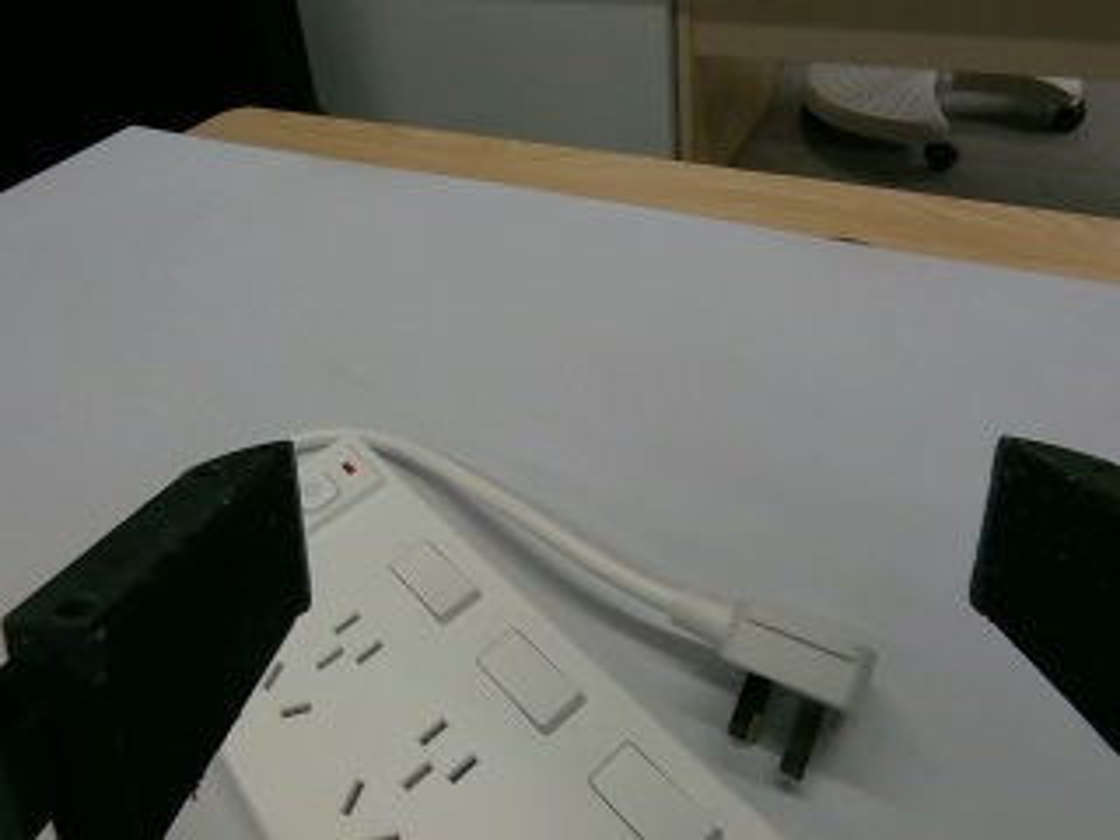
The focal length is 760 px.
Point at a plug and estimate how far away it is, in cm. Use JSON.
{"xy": [799, 652], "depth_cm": 18.5}
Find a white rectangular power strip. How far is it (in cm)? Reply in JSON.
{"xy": [435, 726], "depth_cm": 19.0}
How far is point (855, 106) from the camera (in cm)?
163.9
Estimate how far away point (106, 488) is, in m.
0.300
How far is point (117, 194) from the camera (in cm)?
51.2
